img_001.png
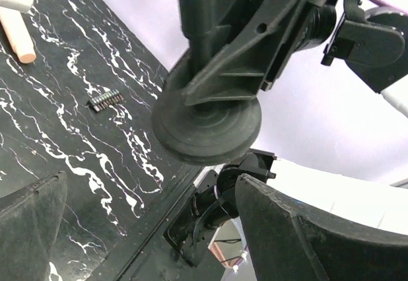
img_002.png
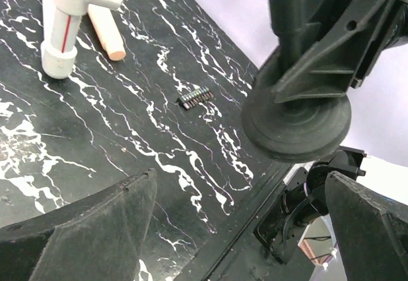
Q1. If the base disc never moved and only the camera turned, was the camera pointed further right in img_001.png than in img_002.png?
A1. Yes.

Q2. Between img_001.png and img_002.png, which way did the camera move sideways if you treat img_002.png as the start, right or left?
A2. Right.

